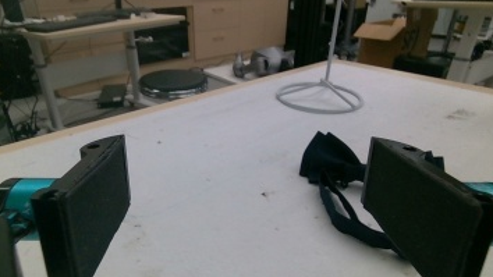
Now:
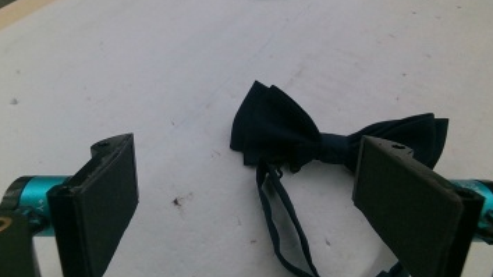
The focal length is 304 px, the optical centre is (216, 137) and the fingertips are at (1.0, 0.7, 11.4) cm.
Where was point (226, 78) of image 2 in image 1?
[295, 145]
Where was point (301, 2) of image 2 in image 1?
[344, 117]
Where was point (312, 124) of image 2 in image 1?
[355, 156]
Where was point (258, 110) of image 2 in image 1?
[319, 147]
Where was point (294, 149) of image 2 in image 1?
[344, 169]
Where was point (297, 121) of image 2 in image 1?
[345, 154]
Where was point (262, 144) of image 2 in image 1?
[322, 166]
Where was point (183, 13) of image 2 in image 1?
[265, 115]
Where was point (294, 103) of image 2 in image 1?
[342, 143]
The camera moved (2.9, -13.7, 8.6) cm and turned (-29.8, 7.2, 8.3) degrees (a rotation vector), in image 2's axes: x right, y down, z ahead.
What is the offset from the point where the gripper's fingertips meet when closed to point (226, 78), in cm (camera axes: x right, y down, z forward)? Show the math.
Match in image 1: (295, 145)
Lens distortion: small
Corrected for the turn = (295, 145) rotated by (29.8, -7.2, -8.3) degrees = (251, -35)
Shift in y = -35 - 78 = -113 px
Pixels from centre = -35 - 137 = -172 px
Depth = (focal length * move down - pixels from centre * move ahead) / shift = (304 * (-13.7) - (-172) * 8.6) / (-113) = (-4164.8 - (-1479.2)) / (-113) = -2685.6 / (-113) = 23.8 cm
Right of the camera = (x - centre x) * depth / focal length = (226 - 216) * 23.8 / 304 = 0.8 cm
Down from the camera = (y - centre y) * depth / focal length = (78 - 137) * 23.8 / 304 = -4.6 cm
From the fingertips = (right, down, depth) - fingertips = (0.8, -4.6, 23.8) - (1.0, 0.7, 11.4) = (-0.2, -5.3, 12.4) cm
Is that point where the fingertips would close? no
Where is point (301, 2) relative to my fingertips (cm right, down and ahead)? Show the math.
Match in image 1: (344, 117)
Lens distortion: small
Corrected for the turn = (344, 117) rotated by (29.8, -7.2, -8.3) degrees = (304, -79)
Shift in y = -79 - 2 = -81 px
Pixels from centre = -79 - 137 = -216 px
Depth = (focal length * move down - pixels from centre * move ahead) / shift = (304 * (-13.7) - (-216) * 8.6) / (-81) = (-4164.8 - (-1857.6)) / (-81) = -2307.2 / (-81) = 28.5 cm
Right of the camera ~ 8.1 cm
Down from the camera ~ -12.8 cm
From the fingertips = (right, down, depth) - fingertips = (8.1, -12.8, 28.5) - (1.0, 0.7, 11.4) = (7.1, -13.5, 17.1) cm
Is that point where the fingertips would close? no
